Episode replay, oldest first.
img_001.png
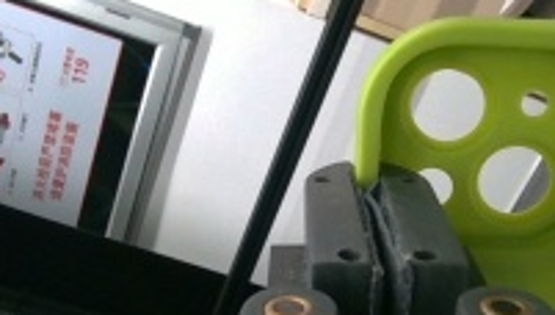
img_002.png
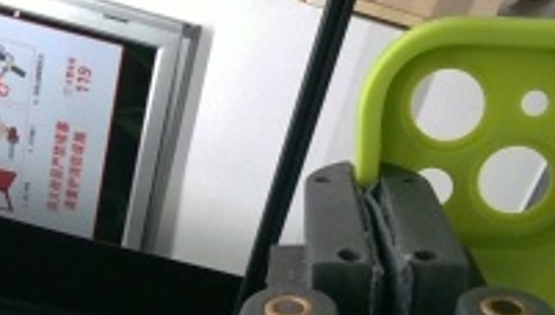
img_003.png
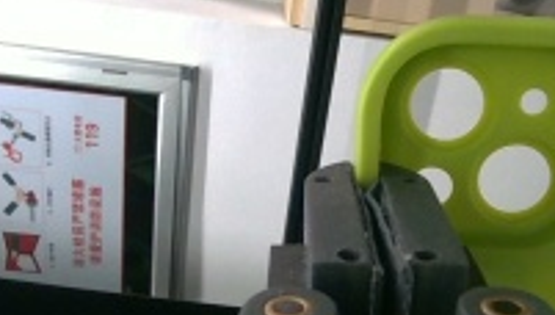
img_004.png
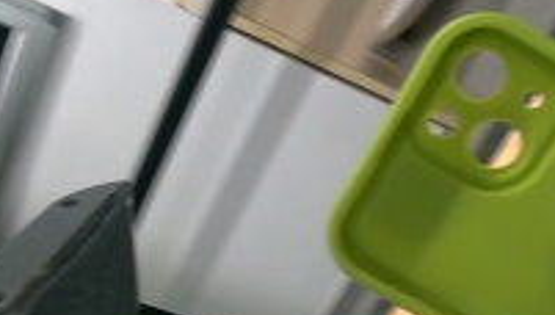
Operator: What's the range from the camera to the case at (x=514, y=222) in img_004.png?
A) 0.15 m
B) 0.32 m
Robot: A
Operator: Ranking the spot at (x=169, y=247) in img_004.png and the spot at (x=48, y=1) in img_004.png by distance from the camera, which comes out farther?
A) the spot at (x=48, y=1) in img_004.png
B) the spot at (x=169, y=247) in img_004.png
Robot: B
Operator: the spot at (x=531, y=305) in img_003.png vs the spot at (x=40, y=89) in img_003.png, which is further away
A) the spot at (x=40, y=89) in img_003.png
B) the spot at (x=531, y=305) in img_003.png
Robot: A
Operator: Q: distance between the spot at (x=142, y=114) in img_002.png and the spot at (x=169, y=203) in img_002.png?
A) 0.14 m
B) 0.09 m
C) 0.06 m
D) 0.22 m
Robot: D
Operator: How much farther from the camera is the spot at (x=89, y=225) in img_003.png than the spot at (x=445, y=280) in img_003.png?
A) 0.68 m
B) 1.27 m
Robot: B
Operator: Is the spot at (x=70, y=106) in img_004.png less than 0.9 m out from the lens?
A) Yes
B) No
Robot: B
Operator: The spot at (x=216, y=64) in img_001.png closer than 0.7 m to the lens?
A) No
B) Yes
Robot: A
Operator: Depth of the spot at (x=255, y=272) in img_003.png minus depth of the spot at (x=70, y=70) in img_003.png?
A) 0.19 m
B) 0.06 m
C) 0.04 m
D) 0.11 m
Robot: A
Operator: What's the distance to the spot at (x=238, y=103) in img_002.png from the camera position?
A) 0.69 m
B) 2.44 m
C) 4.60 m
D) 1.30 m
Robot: D
